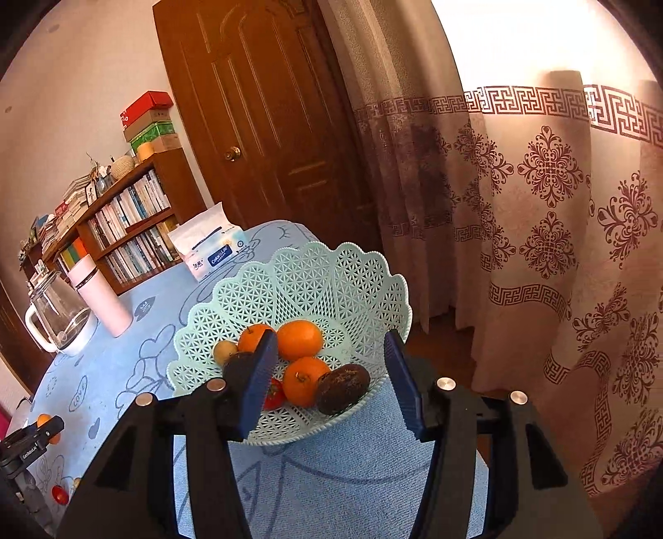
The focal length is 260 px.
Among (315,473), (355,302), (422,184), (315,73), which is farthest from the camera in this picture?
(315,73)

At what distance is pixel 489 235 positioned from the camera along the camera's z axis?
523mm

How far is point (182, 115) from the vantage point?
92.0 cm

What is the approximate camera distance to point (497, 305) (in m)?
0.48

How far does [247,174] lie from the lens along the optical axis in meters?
1.10

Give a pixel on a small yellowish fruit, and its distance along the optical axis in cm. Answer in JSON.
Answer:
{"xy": [225, 352], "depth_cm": 21.4}

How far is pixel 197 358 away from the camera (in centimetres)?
21.1

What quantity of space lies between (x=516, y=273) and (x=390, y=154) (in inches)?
19.50

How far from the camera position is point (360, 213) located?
3.971 feet

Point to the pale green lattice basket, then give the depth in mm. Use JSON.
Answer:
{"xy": [331, 274], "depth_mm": 266}

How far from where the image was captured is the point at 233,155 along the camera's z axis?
1053 millimetres

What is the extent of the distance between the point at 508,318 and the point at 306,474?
21.81 inches

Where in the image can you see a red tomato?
[273, 394]

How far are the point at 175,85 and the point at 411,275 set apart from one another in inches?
55.49

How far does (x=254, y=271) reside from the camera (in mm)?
284

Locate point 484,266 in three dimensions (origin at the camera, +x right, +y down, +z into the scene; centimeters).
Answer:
(41.3, -1.3, 58.9)

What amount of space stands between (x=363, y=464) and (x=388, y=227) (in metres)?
0.85

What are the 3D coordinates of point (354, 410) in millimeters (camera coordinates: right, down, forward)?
(13, 72, 118)

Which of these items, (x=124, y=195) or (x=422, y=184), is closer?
(x=422, y=184)

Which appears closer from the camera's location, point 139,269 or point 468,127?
point 468,127
